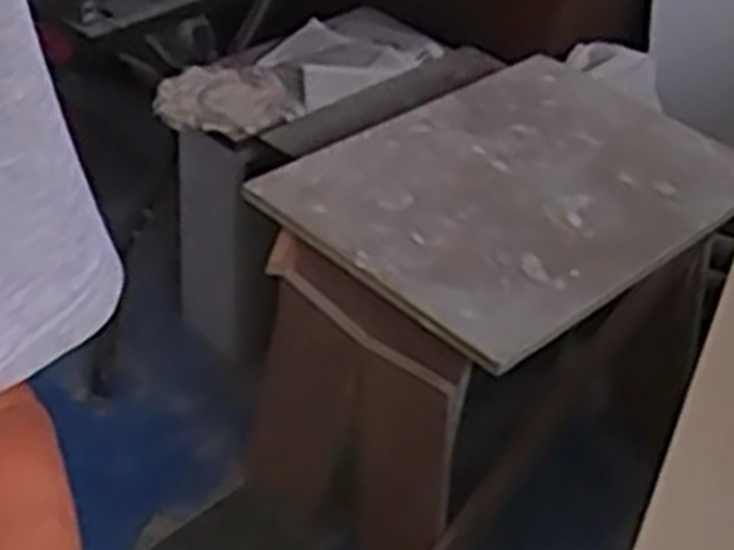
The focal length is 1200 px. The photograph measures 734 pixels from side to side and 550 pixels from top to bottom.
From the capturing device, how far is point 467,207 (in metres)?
1.556

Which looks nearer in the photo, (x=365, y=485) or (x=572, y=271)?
(x=572, y=271)

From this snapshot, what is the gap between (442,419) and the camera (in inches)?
57.37

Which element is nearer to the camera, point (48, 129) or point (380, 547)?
point (48, 129)

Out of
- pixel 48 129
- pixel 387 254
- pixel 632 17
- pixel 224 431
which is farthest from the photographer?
pixel 632 17

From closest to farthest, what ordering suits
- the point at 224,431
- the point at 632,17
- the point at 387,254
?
the point at 387,254 → the point at 224,431 → the point at 632,17

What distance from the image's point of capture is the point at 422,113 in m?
1.768

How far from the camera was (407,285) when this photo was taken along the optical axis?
55.14 inches

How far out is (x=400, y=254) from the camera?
4.782ft

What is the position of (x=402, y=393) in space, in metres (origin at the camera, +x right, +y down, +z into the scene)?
(0.045, 0.149, 1.505)

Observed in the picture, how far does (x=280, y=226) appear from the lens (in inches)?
59.78

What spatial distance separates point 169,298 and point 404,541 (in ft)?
1.920

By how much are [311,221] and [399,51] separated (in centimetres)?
59.2

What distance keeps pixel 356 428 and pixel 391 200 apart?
31.3 cm

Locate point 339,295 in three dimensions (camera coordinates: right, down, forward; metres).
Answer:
(-0.035, 0.026, 1.505)

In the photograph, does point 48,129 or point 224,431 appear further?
point 224,431

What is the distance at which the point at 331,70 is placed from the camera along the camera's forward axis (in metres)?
1.905

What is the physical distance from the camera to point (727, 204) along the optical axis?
1.593m

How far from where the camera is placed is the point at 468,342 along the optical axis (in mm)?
1355

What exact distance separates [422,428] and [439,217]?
270mm

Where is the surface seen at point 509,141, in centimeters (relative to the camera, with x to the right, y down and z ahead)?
(20.8, -19.6, 175.8)

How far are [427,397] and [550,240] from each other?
0.843 ft

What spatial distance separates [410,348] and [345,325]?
0.377 feet
